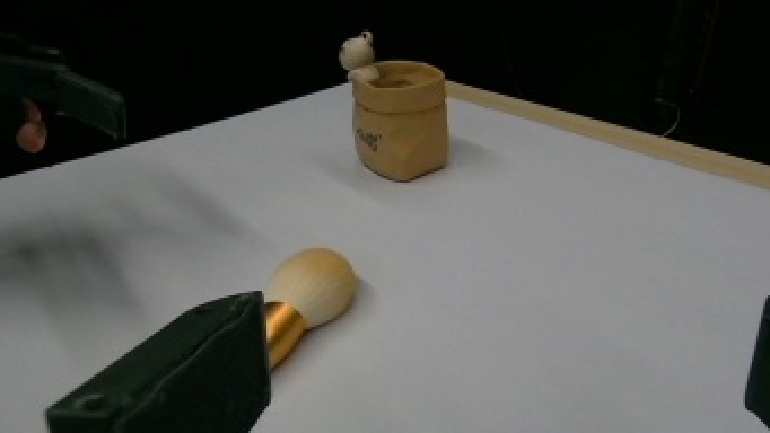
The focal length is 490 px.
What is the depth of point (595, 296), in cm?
27.9
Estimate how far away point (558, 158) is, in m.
0.425
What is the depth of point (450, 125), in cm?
50.0
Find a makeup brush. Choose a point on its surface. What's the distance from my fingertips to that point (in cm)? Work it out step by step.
Where the fingertips would meet: at (496, 298), depth ≈ 11.2 cm
Makeup brush: at (310, 289), depth ≈ 25.4 cm
Forward = object depth − fingertip depth = 25.4 − 11.2 = 14.2 cm
Right of the fingertips ≈ -8.5 cm
Down from the fingertips ≈ 0.4 cm
Straight-line distance = √(forward² + right² + down²) = √(14.2² + (-8.5)² + 0.4²) = 16.6 cm
